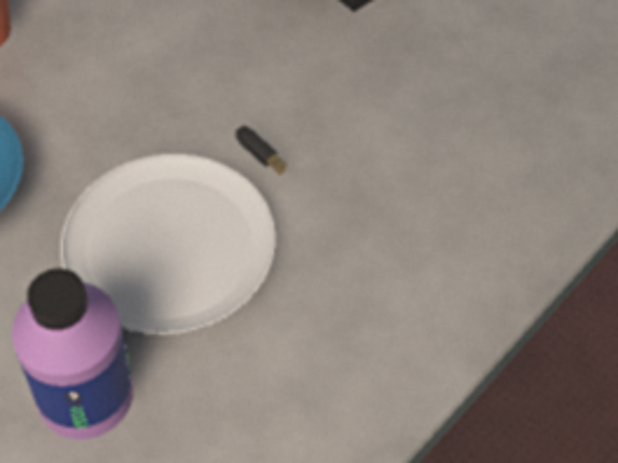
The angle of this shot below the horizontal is 56°.
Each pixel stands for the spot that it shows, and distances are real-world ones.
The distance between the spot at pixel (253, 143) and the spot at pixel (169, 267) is 4.3 inches.
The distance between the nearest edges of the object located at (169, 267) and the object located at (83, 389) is 0.6 inches.
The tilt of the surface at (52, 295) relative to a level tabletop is 0°.
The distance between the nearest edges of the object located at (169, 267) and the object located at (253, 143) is 0.8 inches.
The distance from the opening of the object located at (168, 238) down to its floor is 0.3 inches.
